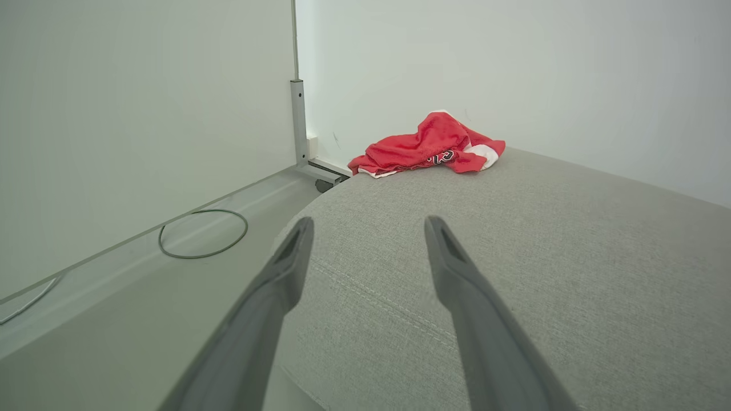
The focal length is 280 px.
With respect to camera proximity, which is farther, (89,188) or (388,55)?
(388,55)

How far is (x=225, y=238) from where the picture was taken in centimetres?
77.9

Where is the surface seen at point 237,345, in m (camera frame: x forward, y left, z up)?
(0.061, 0.029, -0.029)

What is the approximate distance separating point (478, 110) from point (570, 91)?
0.204 m

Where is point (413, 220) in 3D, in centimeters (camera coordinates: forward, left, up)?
(32.0, -5.4, -0.3)

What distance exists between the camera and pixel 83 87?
0.476 m

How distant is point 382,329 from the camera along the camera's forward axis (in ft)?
0.813

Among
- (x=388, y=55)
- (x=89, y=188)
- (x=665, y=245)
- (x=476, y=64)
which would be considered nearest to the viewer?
(x=665, y=245)

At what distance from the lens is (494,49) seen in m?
0.659

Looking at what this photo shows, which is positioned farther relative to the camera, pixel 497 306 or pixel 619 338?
pixel 619 338

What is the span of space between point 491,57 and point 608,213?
515mm

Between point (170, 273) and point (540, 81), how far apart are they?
987 millimetres

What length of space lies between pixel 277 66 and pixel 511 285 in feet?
2.923

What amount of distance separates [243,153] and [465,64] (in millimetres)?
671

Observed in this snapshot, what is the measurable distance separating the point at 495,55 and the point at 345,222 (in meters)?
0.626

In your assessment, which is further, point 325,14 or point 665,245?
point 325,14

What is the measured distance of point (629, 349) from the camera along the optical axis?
204mm

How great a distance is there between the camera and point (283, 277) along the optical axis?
3.12 inches

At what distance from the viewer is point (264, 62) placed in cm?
79.9

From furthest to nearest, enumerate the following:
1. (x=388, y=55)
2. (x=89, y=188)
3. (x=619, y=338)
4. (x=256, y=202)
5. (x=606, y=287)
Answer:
(x=256, y=202) > (x=388, y=55) > (x=89, y=188) > (x=606, y=287) > (x=619, y=338)

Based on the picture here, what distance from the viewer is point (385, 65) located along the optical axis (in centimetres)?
81.9

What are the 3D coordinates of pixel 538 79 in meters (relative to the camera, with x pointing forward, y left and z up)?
(0.637, -0.403, 0.325)

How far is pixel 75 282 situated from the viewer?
0.563m
